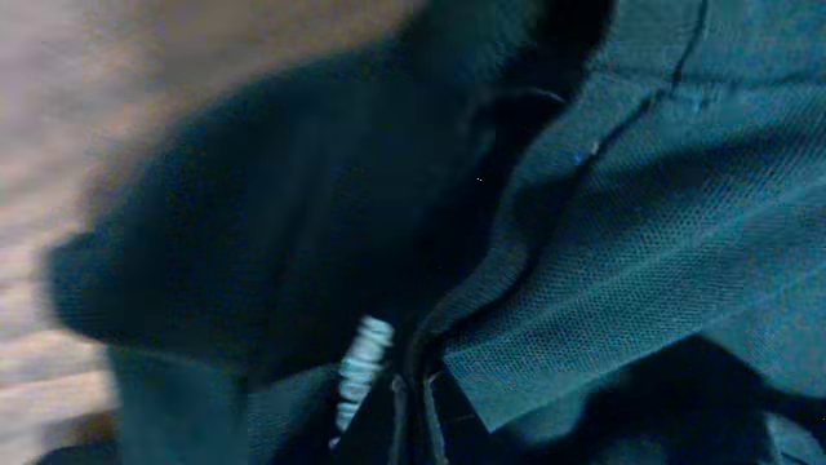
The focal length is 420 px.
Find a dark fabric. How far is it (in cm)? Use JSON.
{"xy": [620, 220], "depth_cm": 10.1}
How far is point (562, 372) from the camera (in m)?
0.109
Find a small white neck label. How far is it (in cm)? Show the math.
Pixel: (364, 366)
Edges: (335, 419), (383, 320)
Apparent span = √((383 − 335)² + (419 − 320)²) = 110 px
Real span ≈ 2.9 cm
Distance = focal length × real span ÷ apparent span = 420 × 2.9 ÷ 110 = 11.1 cm
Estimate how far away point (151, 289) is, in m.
0.107
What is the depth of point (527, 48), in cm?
9.5
